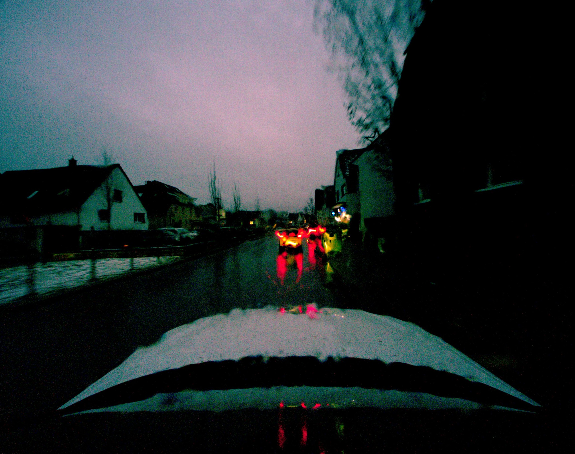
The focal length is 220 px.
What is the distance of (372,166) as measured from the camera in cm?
378

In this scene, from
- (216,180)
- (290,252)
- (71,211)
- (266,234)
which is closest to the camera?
(290,252)

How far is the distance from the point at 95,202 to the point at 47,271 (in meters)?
18.4

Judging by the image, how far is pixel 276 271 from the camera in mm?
7620

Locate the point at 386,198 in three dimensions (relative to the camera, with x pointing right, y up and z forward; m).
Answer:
(7.77, 2.15, 17.54)

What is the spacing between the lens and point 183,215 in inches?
1704

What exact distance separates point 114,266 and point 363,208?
16.3 meters

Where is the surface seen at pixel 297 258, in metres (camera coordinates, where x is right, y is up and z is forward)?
(0.38, -2.14, 14.17)

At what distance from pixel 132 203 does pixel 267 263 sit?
87.0 feet

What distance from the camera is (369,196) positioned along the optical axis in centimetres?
1783

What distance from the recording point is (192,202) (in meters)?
50.8

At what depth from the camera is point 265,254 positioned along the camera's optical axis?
484 inches

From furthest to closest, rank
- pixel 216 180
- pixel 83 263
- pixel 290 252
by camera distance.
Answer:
pixel 216 180 > pixel 290 252 > pixel 83 263

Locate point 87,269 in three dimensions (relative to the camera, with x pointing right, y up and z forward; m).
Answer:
(-7.94, -1.70, 8.39)

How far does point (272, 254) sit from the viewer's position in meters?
11.9

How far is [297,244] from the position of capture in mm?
14212

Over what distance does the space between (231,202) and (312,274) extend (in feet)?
65.9

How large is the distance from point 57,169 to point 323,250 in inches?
1301

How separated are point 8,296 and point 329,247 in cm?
1023

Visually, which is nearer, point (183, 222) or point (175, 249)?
point (175, 249)

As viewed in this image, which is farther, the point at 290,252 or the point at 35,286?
the point at 290,252

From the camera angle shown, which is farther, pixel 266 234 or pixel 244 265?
pixel 266 234

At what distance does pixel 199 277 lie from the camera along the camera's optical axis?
6.66 m
